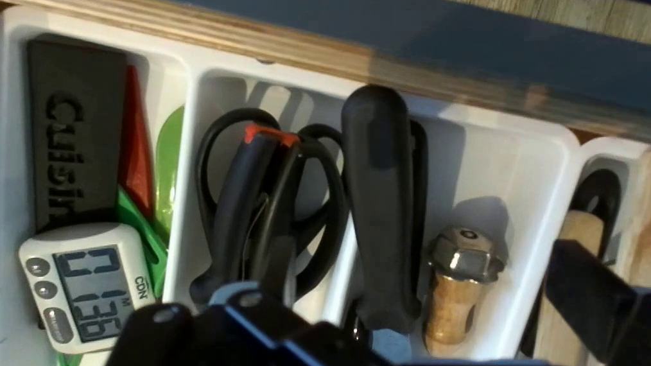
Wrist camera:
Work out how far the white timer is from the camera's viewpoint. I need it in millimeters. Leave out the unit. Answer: 270
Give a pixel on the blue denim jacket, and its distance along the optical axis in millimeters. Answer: No blue denim jacket visible.
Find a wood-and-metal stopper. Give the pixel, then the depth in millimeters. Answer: (460, 284), 250mm
